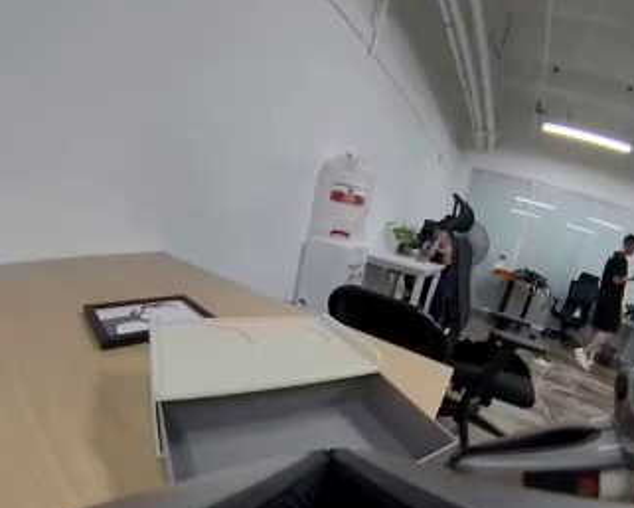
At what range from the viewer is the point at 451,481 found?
61 millimetres

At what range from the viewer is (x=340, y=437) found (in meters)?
0.27

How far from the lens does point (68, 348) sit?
32.0 cm

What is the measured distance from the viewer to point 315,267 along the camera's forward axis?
1665 millimetres

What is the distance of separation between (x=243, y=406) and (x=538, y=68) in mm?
4932

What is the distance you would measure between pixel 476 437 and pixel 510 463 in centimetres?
165.3

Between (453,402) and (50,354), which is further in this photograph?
(453,402)

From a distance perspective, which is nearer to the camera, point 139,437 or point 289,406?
point 139,437

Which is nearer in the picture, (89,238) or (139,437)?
(139,437)

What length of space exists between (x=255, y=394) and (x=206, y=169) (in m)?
1.02

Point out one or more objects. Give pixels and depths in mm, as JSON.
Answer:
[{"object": "box", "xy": [253, 358], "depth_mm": 283}]

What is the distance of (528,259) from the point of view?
382.9 centimetres

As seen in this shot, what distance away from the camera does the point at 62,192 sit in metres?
0.69

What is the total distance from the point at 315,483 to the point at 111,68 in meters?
1.07

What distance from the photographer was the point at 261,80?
1.20 m

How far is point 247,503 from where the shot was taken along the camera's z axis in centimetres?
5.4

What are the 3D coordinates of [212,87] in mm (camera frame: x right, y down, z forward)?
(-376, -617, 1023)

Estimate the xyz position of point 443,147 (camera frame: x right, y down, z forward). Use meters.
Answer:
(1.588, -1.397, 3.628)
